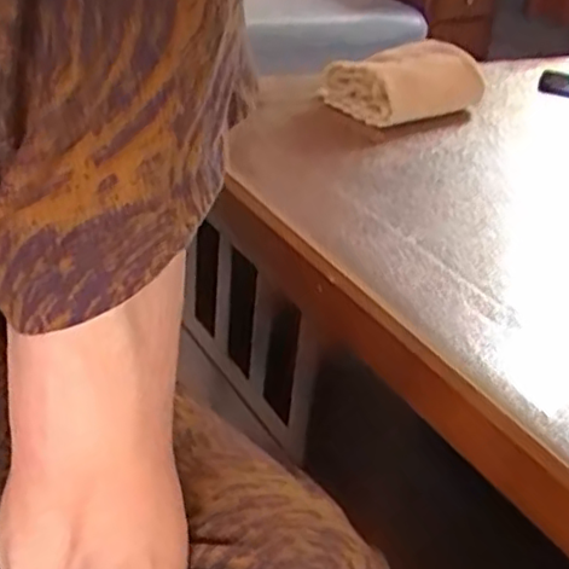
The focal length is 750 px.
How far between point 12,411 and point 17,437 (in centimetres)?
1.1

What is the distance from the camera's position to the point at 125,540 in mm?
275

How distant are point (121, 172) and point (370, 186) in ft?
1.235

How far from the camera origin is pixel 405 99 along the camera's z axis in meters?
0.658

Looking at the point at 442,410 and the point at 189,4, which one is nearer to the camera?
the point at 189,4

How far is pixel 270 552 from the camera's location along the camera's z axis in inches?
12.61

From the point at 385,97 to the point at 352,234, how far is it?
21.6cm

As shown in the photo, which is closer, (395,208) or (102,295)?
(102,295)

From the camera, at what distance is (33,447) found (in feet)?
0.859

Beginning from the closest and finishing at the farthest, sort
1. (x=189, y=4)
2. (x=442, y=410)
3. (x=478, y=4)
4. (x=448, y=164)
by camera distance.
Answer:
(x=189, y=4), (x=442, y=410), (x=448, y=164), (x=478, y=4)

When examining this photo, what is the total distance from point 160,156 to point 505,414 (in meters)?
0.221

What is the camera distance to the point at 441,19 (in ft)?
5.503

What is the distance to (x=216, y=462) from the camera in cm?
36.0

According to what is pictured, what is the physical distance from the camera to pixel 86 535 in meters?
0.278

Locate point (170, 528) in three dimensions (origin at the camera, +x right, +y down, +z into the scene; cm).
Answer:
(-4.3, 9.3, 28.6)

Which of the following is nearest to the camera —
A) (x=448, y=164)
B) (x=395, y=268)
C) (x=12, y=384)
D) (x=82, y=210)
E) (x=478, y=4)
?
(x=82, y=210)

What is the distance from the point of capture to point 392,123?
67.5 cm

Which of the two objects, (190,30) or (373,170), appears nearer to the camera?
(190,30)

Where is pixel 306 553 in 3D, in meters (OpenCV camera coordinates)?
(0.009, 0.116, 0.322)

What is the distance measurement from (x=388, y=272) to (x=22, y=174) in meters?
0.297

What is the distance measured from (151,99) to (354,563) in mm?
219

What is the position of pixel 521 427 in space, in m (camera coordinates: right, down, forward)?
(0.112, 0.067, 0.351)

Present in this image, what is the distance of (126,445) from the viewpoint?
0.866ft
